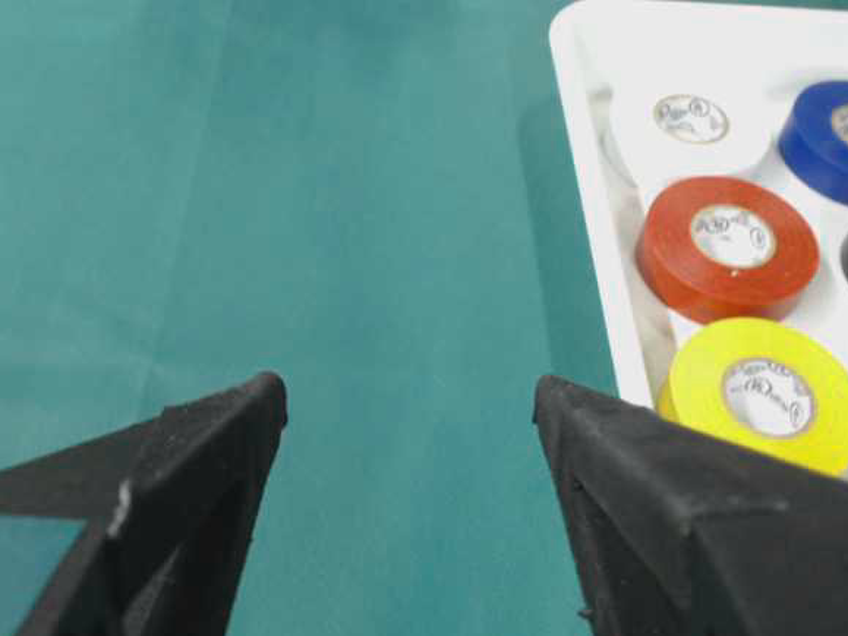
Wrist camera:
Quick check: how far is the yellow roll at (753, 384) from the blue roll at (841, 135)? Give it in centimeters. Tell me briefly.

About 15.2 centimetres.

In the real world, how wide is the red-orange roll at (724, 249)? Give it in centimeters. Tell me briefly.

It's about 7.0 centimetres across.

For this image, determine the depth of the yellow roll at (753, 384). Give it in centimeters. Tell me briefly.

The yellow roll at (753, 384) sits about 37.7 centimetres away.

